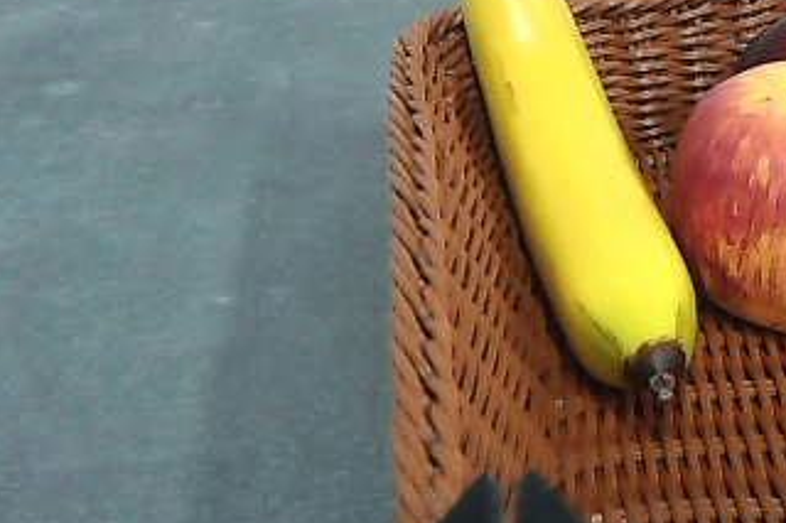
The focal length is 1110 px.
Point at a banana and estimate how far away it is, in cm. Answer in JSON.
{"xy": [607, 261], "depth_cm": 28.7}
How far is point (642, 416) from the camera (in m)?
0.298
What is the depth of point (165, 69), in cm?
53.8
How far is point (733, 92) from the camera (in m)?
0.312
